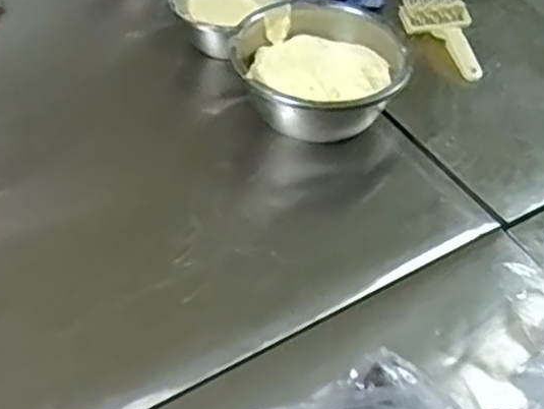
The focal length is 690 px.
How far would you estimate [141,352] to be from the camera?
75.1cm

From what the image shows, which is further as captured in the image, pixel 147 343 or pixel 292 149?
pixel 292 149

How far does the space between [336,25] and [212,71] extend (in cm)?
23.5

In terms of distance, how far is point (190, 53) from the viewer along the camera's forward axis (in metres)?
1.177

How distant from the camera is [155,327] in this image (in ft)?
2.528

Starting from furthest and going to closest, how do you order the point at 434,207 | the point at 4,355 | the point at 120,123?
the point at 120,123
the point at 434,207
the point at 4,355

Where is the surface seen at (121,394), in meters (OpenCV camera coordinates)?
(-0.155, 0.196, 0.722)

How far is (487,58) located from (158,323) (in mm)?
740

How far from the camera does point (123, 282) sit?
79.9cm

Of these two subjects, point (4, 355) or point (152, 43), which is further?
point (152, 43)

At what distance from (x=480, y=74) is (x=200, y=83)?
0.469 metres

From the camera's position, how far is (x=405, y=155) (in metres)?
0.997

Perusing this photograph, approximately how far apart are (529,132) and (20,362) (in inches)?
30.54

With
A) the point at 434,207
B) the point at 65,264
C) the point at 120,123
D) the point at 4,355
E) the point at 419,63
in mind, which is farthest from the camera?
the point at 419,63

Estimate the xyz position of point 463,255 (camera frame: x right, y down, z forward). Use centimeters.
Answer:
(24.2, 6.5, 86.6)

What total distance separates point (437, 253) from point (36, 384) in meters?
0.494

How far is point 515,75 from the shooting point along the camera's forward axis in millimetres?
1148

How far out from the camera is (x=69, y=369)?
73.2 centimetres

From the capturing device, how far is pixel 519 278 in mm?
762

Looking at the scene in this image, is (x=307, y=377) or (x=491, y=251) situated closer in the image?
(x=307, y=377)

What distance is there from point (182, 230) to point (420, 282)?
30.2 cm

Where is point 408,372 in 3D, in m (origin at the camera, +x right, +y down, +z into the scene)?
(0.133, 0.164, 0.668)

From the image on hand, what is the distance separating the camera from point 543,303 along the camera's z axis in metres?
0.765
